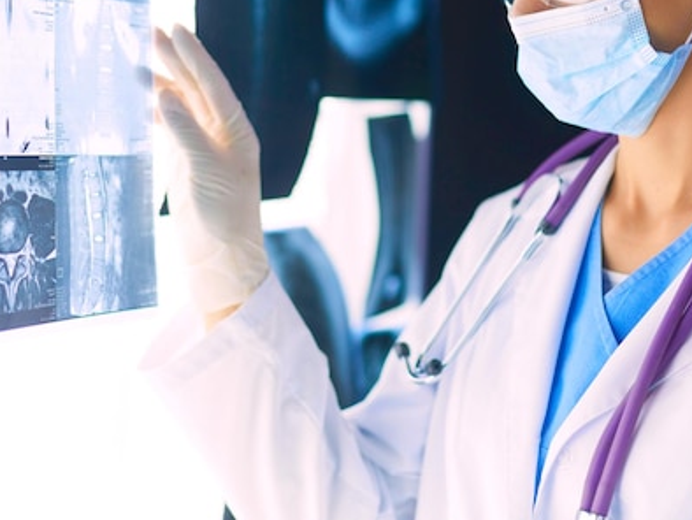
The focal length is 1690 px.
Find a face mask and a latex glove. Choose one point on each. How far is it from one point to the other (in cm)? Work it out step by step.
Face mask: pixel (599, 62), depth ≈ 115.9 cm
Latex glove: pixel (211, 176), depth ≈ 116.8 cm
Difference in the image plane ≈ 27.9 cm
Depth difference = 116.8 - 115.9 = 0.9 cm
Straight-line distance = sqrt(difference in the image plane^2 + depth difference^2) = sqrt(27.9^2 + 0.9^2) = 27.9 cm
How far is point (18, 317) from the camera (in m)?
1.068
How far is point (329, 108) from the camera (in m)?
1.421
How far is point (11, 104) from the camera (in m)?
1.054
